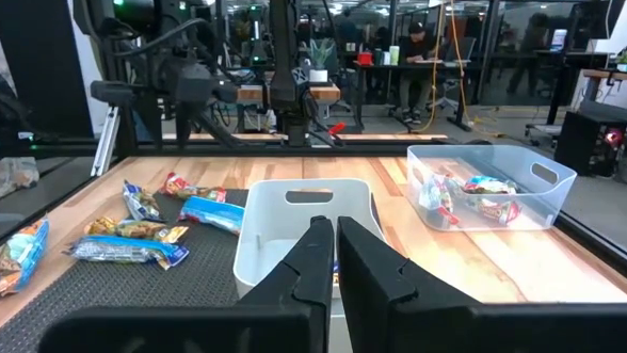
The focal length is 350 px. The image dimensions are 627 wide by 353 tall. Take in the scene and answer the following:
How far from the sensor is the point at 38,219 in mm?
477

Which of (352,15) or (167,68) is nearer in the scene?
(167,68)

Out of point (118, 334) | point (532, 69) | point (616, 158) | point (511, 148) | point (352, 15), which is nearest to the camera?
point (118, 334)

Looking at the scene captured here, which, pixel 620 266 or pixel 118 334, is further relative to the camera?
pixel 620 266

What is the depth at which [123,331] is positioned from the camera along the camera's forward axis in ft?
0.111

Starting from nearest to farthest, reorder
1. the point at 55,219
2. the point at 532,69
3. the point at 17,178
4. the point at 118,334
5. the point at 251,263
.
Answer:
the point at 118,334 → the point at 251,263 → the point at 55,219 → the point at 17,178 → the point at 532,69

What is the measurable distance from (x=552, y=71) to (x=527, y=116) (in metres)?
0.564

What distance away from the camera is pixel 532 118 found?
4.195 meters

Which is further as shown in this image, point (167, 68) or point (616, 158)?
point (616, 158)

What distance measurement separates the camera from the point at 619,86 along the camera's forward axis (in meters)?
3.366

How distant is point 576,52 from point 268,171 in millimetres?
4197

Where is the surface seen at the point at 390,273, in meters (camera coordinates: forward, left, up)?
(0.071, -0.016, -0.020)

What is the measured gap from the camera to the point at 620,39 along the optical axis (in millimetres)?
3601

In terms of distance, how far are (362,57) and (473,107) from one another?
5.507ft

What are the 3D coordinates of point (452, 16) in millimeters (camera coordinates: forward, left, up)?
(3653, -1460, 1678)

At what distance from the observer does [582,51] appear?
358.2cm

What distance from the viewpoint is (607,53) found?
341.9 cm

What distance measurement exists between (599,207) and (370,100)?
95.61 inches

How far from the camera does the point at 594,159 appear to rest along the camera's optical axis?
9.534 ft

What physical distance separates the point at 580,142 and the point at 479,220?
10.550 feet

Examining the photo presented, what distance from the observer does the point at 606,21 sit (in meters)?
3.416

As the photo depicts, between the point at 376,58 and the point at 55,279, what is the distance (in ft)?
12.161

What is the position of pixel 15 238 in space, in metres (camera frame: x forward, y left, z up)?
(0.381, 0.333, -0.069)
